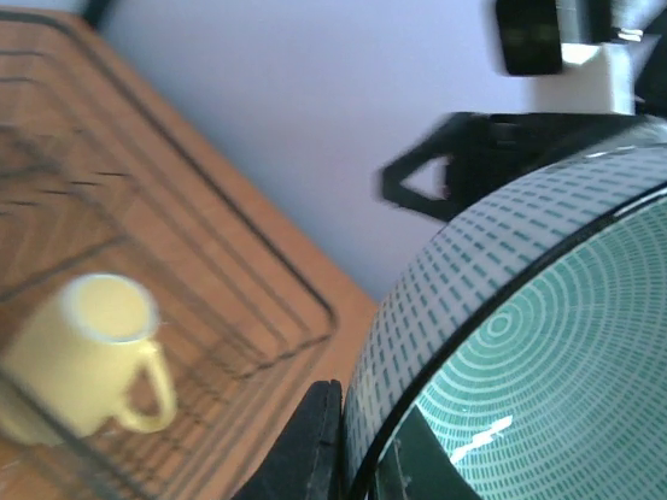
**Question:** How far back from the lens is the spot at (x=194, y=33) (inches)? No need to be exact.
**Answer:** Around 28 in.

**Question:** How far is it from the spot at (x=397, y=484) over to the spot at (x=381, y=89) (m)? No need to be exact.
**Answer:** Best guess: 0.67 m.

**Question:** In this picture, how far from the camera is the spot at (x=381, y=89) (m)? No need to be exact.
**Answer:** I'd say 0.67 m.

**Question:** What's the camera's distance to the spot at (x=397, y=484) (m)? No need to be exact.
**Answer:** Looks like 0.06 m.

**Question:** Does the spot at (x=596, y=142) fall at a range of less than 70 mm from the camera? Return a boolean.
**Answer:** false

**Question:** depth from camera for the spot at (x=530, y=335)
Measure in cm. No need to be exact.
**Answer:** Around 13 cm.

